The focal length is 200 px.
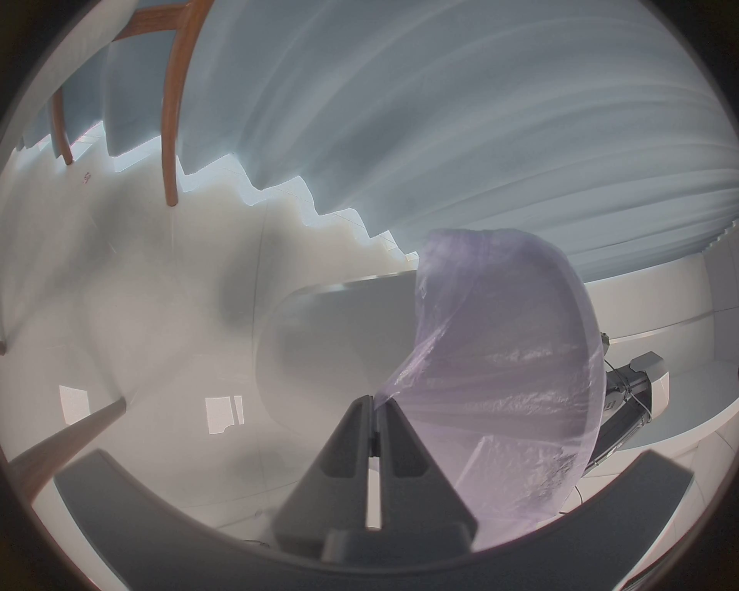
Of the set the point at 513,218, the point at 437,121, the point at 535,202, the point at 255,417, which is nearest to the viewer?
the point at 437,121

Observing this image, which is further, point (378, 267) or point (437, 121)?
point (378, 267)

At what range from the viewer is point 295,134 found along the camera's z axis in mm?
277

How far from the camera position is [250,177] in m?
0.359

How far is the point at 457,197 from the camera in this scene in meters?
0.472

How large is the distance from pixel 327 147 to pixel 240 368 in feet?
1.719

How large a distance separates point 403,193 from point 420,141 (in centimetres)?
21.7

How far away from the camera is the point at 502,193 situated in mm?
471

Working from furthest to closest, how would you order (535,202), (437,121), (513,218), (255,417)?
1. (513,218)
2. (535,202)
3. (255,417)
4. (437,121)

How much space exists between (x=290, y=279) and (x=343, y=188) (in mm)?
258

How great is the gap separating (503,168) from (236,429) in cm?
84.3

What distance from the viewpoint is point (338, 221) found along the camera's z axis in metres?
0.627

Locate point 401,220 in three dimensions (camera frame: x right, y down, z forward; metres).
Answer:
(0.101, -0.233, 0.593)

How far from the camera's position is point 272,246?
0.455m

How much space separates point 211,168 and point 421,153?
0.479m

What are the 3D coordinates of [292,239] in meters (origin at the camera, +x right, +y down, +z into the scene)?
(-0.203, -0.150, 0.498)

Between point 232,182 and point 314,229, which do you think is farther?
point 314,229

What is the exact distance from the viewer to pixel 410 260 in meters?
0.924

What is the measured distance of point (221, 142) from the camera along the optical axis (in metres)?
0.290

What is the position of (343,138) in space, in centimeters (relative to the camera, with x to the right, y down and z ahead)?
(-5.6, -34.6, 36.6)

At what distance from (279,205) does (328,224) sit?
0.162 meters

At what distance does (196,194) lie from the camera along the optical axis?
32.6 centimetres

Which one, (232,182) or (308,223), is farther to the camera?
(308,223)
